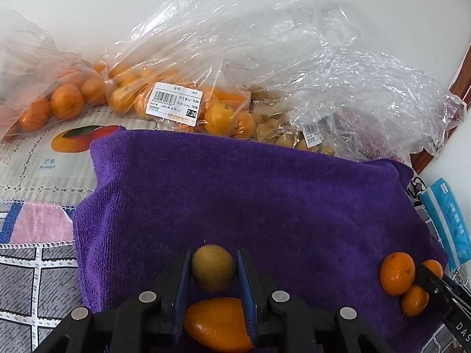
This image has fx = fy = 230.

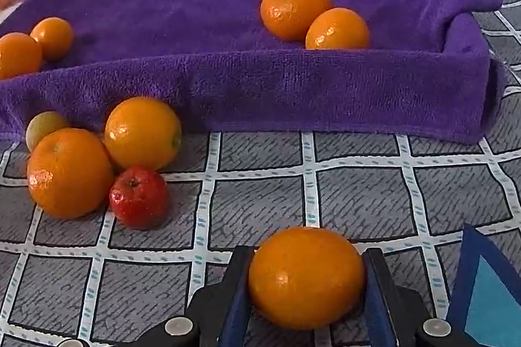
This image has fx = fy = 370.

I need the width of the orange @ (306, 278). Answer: Approximately 0.034 m.
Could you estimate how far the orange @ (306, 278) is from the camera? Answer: Approximately 0.095 m.
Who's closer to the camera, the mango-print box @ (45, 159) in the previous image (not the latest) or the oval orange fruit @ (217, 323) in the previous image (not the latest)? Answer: The oval orange fruit.
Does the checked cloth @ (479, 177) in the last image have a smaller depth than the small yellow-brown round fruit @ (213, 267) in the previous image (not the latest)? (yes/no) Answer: No.
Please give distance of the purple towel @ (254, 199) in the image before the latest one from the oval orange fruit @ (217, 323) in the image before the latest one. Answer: Approximately 0.110 m.
